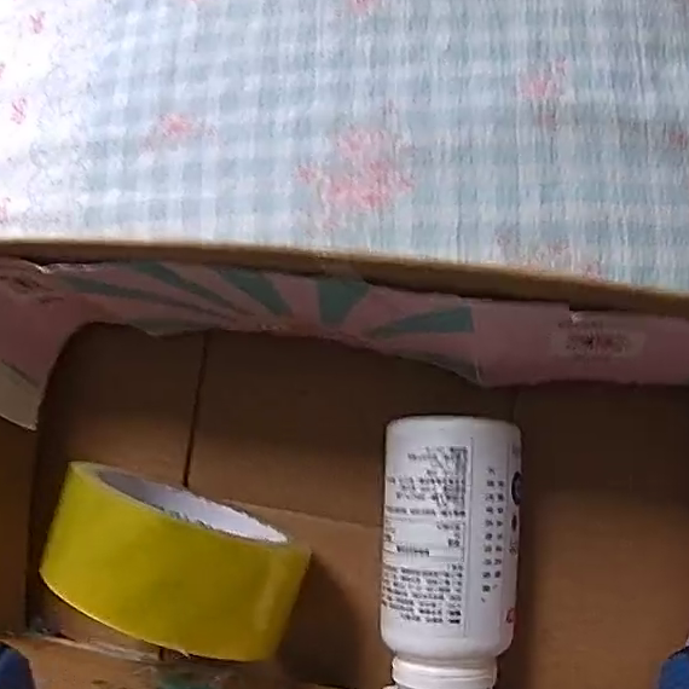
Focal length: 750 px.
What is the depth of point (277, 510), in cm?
31.3
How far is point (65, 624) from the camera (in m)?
0.332
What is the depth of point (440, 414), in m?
0.295
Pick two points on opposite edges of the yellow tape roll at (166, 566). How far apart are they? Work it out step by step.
Physical span ≈ 9.2 cm
Edges: (51, 527), (292, 608)
Span in the image = sqrt((292 - 51)^2 + (608 - 527)^2) = 254 px
